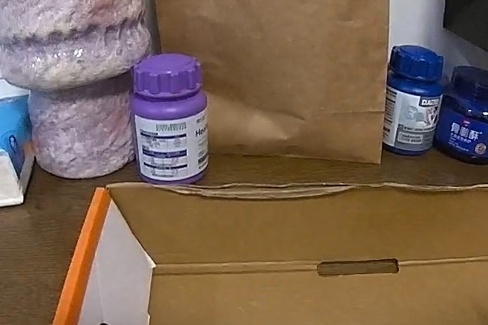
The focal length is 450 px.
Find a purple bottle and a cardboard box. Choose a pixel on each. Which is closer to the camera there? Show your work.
Purple bottle: at (169, 105), depth ≈ 34.0 cm
Cardboard box: at (203, 278), depth ≈ 29.3 cm
Compare the depths: 29.3 < 34.0
Closer: cardboard box
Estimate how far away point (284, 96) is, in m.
0.379
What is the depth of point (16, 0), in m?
0.281
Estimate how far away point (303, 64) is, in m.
0.359
